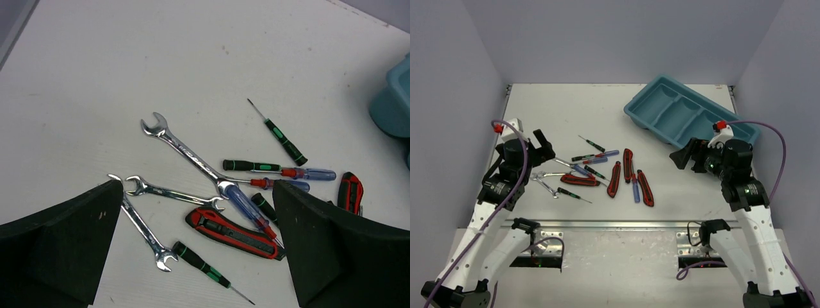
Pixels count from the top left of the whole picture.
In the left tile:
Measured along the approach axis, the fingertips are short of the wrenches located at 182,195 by four inches.
